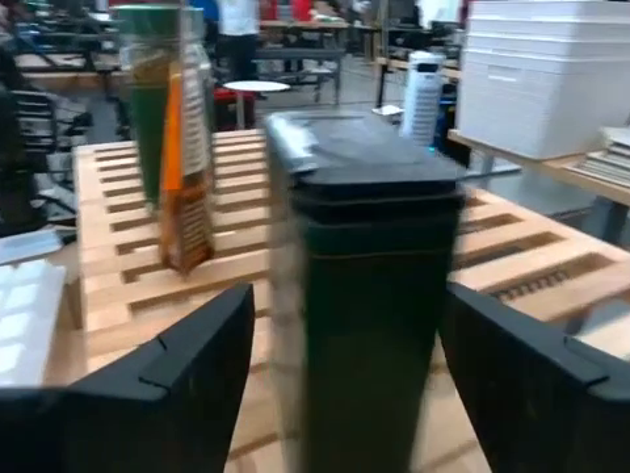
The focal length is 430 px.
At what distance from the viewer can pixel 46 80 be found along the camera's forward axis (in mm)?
1814

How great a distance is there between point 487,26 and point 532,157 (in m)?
0.312

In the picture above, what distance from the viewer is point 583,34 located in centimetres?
83.1

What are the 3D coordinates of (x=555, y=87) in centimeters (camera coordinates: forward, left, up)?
(86.5, -49.0, 30.3)

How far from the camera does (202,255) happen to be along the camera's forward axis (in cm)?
19.6

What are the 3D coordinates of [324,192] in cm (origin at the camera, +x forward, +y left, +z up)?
(7.2, -0.2, 0.7)

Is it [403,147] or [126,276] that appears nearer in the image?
[403,147]

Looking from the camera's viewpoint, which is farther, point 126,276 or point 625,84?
point 625,84

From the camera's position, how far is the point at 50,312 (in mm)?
349

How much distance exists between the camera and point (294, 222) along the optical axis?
0.260ft

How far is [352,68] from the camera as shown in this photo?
4.049 metres

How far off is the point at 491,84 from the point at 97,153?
91.8cm

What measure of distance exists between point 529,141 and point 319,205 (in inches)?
39.80

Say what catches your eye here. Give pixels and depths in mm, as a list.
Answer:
- dark spice box [366, 281]: 80 mm

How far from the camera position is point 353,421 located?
0.093 m

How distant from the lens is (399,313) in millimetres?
84

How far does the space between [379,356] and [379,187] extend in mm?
36

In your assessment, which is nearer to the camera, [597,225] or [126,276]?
[126,276]
